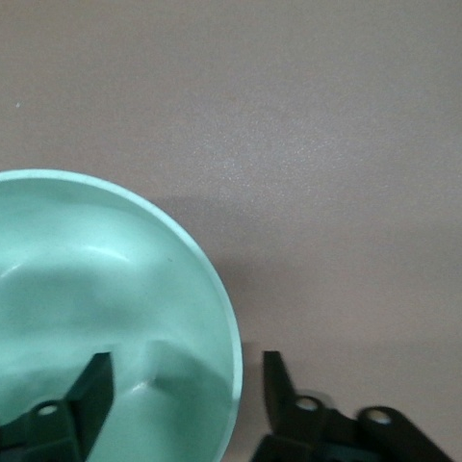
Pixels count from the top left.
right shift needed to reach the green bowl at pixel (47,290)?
No.
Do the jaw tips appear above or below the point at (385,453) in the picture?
Above.
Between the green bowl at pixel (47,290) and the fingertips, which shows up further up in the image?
The green bowl at pixel (47,290).
